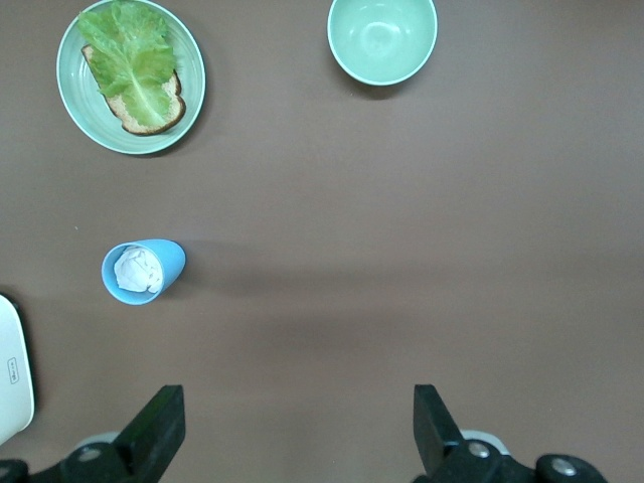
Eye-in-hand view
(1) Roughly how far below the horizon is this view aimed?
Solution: 81 deg
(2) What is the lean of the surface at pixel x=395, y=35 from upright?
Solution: 80 deg
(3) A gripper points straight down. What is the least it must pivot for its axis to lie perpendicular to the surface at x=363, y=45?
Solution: 10 deg
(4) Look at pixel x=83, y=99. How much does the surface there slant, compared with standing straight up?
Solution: 73 deg
